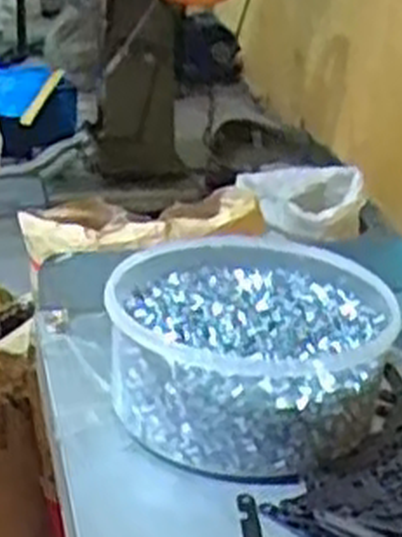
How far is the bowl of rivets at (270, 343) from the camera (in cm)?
56.3
